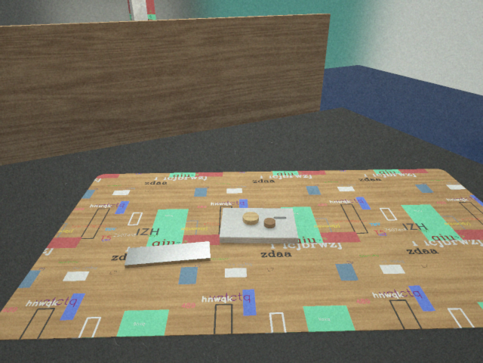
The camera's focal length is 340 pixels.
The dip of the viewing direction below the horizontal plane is 30°.
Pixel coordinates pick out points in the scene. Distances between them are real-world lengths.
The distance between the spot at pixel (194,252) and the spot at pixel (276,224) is 121 mm.
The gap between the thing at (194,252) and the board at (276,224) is 14 mm.
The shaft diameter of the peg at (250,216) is 23 mm.
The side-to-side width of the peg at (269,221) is 16 mm.
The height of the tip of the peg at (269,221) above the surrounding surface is 7 mm.
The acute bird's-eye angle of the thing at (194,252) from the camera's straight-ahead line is 83°.
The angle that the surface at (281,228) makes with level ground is 0°.
